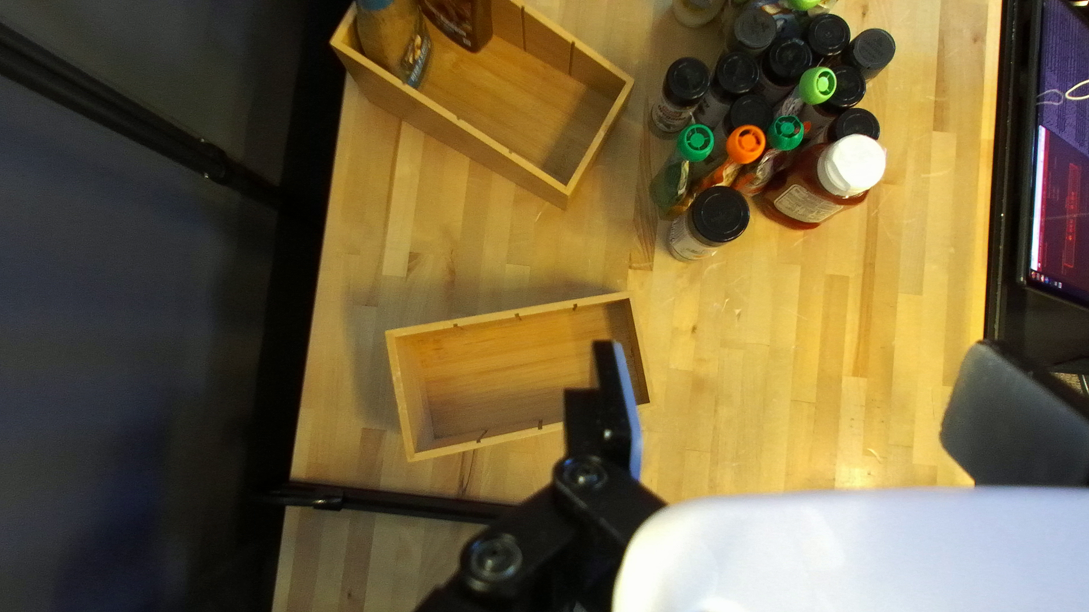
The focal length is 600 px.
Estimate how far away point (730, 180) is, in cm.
59.3
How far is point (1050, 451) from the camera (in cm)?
12.0
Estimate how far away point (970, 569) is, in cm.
6.9
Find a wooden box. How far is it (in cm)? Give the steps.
Location: (485, 368)
Edges: (395, 396), (639, 351)
Size in the image = sqrt((639 - 395)^2 + (396 - 351)^2) = 248 px
Real size: about 26.2 cm
Depth = focal length * real size / size in the image = 600 * 26.2 / 248 = 63.4 cm
